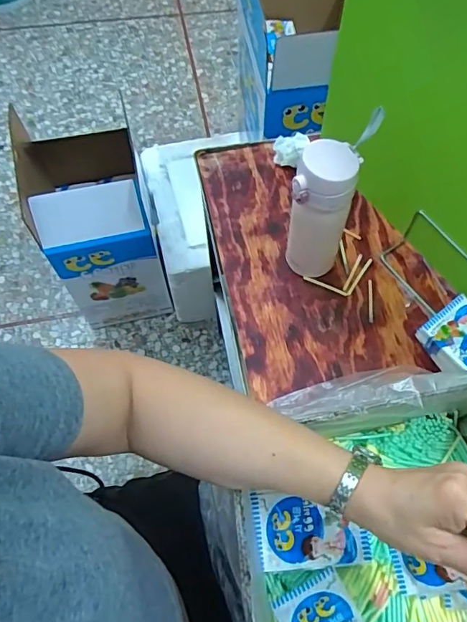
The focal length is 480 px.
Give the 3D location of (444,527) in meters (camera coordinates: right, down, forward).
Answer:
(0.138, 0.142, 0.305)

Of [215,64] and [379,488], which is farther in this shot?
[215,64]

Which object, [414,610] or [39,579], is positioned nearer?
[39,579]

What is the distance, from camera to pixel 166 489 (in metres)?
0.62

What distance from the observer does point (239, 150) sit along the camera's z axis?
2.562 feet

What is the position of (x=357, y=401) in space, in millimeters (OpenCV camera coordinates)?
(113, 83, 433)

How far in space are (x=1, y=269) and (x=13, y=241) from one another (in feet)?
0.31

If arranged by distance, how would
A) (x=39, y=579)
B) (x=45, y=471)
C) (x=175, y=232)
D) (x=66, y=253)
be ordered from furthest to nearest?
(x=175, y=232), (x=66, y=253), (x=45, y=471), (x=39, y=579)

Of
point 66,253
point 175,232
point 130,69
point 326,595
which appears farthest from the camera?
point 130,69

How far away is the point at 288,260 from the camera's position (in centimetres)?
66.7

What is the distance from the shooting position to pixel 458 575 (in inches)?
16.19

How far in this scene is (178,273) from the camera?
112.7 centimetres

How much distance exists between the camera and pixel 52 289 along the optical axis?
1382 mm

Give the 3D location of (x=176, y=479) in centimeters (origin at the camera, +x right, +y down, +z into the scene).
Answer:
(-7.2, 21.8, 62.7)

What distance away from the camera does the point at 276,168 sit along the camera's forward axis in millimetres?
754

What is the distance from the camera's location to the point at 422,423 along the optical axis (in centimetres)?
50.8

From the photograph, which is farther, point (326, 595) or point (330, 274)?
point (330, 274)

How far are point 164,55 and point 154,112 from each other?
0.28 metres

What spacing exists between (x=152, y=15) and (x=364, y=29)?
1.71m

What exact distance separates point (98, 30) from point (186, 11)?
1.174 ft

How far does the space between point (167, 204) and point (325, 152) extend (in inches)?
29.44

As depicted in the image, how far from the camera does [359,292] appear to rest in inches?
25.72

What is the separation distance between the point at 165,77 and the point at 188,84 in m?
0.09
